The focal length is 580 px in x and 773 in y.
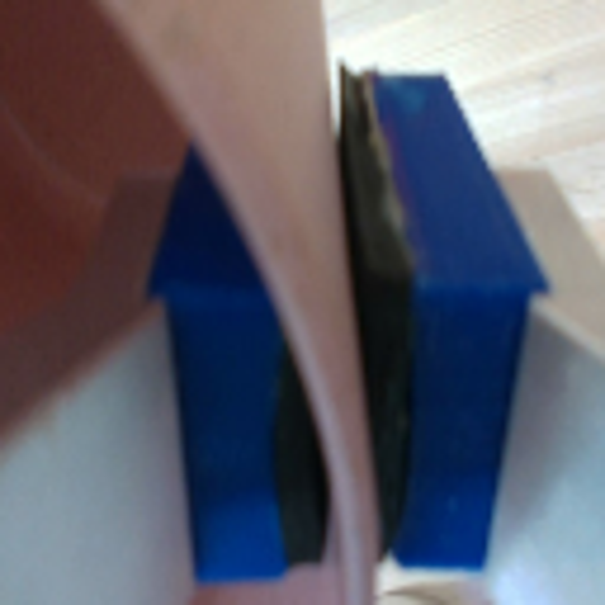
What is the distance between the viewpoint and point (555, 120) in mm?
331

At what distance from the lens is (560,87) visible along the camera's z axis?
1.068 ft

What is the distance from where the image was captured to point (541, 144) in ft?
1.098

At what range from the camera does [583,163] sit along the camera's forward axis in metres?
0.339

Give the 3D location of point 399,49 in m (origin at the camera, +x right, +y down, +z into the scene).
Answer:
(0.053, -0.103, 0.322)

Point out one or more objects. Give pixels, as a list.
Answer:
- thin pink wall [290,309]

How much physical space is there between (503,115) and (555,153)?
0.035 m

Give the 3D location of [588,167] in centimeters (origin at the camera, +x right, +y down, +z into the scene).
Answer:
(16.4, -5.8, 34.0)

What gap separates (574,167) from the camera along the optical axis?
0.339m

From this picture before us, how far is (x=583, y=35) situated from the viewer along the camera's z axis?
0.316 meters

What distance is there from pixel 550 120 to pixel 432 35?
0.077m

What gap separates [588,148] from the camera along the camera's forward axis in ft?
1.102

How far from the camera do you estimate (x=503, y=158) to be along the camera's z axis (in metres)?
0.337

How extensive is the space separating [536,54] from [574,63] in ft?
0.070
